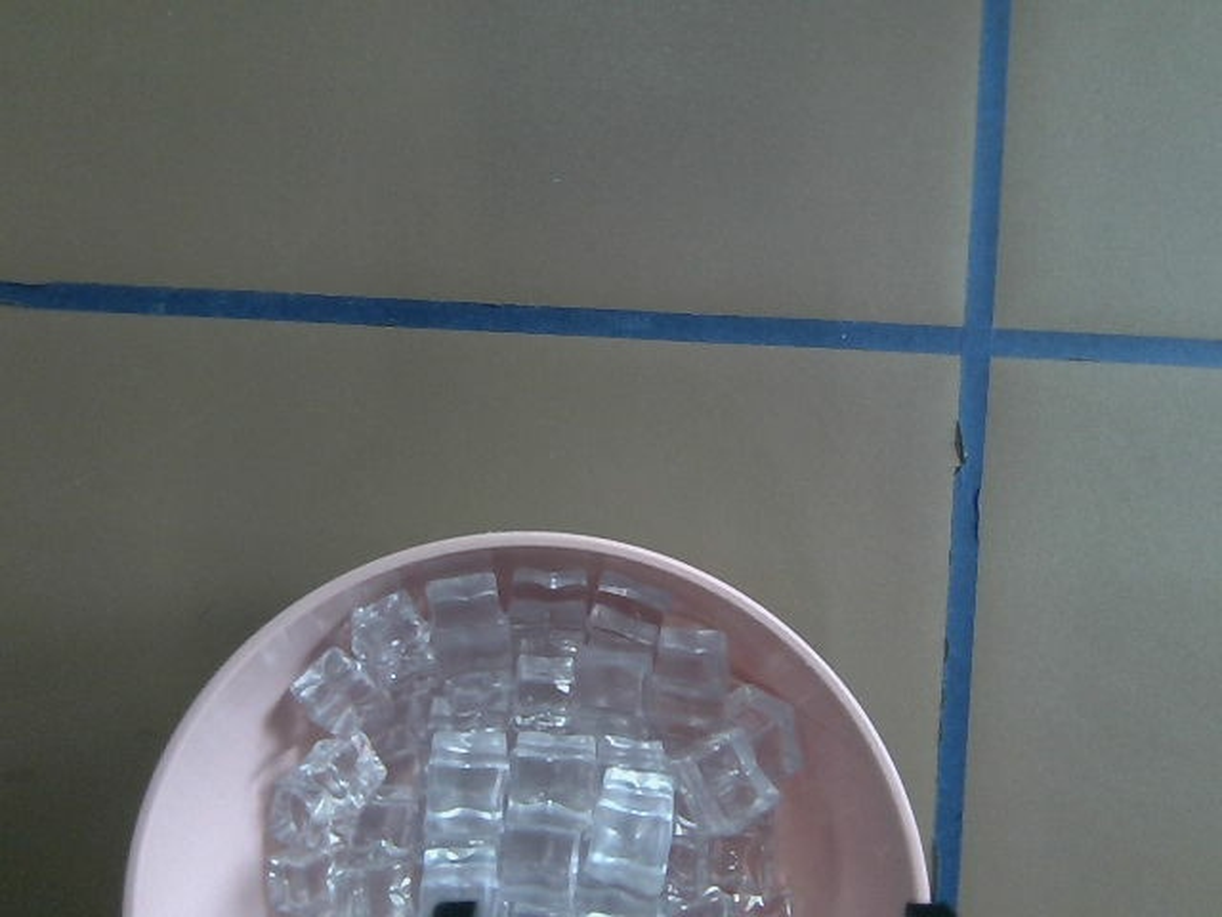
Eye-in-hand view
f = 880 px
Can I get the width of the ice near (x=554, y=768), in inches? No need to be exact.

1 in

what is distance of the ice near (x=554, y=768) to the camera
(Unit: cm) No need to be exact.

26 cm

